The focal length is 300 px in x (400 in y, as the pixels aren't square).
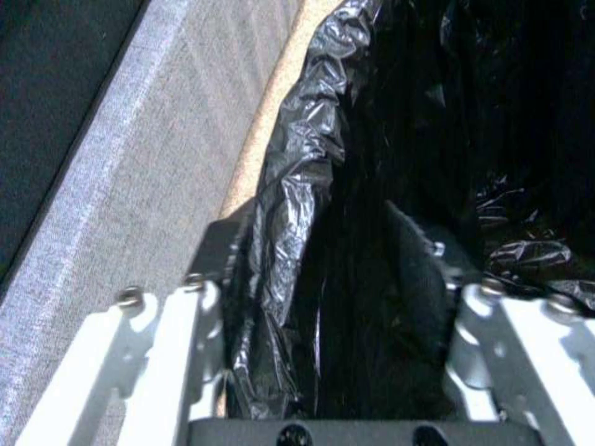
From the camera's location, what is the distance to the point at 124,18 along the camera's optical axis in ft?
0.813

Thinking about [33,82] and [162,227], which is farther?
[162,227]

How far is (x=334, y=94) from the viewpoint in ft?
0.373

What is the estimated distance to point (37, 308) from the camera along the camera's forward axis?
20.2 centimetres

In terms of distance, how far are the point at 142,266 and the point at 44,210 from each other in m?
0.080

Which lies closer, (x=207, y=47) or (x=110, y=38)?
(x=110, y=38)

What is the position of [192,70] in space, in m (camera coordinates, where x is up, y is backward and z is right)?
(0.110, -0.291, -0.100)

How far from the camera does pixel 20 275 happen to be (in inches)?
8.10

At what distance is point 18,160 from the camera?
0.642ft

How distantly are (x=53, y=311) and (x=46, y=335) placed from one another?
13 mm

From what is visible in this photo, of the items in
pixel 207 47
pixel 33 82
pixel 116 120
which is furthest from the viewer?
pixel 207 47

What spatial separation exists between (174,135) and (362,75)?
214 millimetres

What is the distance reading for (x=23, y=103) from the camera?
19.3cm

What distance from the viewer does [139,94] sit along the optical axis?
245mm

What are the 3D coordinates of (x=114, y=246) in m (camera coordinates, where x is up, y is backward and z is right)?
(-0.015, -0.242, -0.147)

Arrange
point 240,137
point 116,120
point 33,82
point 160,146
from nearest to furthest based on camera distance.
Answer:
point 33,82
point 116,120
point 160,146
point 240,137

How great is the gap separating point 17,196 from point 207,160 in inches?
6.73

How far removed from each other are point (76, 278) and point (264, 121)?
0.284m

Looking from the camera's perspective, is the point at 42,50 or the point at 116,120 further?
the point at 116,120

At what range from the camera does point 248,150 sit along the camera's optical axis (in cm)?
41.9

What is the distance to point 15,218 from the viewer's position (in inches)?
7.92

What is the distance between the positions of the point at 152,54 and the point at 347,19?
0.198 m

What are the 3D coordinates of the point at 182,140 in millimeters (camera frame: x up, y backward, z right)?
(60, -296, -112)
